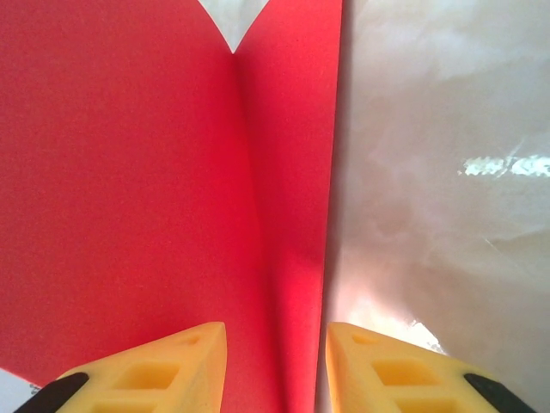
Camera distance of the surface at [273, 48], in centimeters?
I'd estimate 12.1 centimeters.

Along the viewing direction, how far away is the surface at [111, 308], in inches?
About 3.3 inches from the camera.

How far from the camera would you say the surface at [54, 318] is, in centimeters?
I'd estimate 7.4 centimeters.

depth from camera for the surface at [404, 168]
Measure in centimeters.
Close to 9.2 centimeters.

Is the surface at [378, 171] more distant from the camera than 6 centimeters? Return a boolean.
True

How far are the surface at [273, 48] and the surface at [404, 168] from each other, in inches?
It comes to 2.6 inches.

